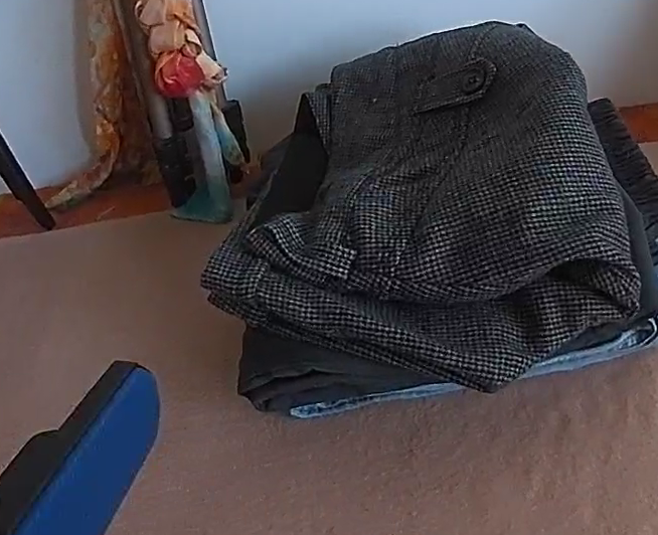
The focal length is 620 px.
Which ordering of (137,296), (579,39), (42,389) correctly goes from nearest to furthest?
1. (42,389)
2. (137,296)
3. (579,39)

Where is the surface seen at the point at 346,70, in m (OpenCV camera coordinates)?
(0.011, -0.142, 0.432)

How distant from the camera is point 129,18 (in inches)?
16.58

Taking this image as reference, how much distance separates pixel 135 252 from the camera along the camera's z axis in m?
0.480

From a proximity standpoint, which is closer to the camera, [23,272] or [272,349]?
[272,349]

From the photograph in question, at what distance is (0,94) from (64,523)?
1.845ft

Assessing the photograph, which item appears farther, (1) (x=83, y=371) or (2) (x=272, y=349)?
(1) (x=83, y=371)

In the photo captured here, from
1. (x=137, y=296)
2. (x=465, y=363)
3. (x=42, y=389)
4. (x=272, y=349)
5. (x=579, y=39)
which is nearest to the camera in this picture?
(x=465, y=363)

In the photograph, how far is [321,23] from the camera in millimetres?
507

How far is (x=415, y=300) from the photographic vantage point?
0.306m

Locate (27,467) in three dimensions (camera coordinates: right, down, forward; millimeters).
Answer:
(-46, 31, 83)

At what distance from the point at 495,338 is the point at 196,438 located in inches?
6.87

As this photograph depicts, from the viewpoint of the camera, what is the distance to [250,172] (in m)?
0.525

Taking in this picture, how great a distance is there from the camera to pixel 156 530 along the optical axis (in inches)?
11.58

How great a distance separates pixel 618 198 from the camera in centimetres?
29.1

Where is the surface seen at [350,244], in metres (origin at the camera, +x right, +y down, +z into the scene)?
(0.011, -0.011, 0.315)

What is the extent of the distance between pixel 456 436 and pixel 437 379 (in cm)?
3.6

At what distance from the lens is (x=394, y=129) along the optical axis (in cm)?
39.3

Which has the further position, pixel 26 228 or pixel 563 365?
pixel 26 228

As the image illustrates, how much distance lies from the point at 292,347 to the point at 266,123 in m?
0.309

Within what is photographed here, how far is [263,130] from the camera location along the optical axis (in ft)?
1.869

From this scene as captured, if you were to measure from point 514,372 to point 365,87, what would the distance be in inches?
9.07

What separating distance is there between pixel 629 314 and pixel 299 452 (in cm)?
18.8
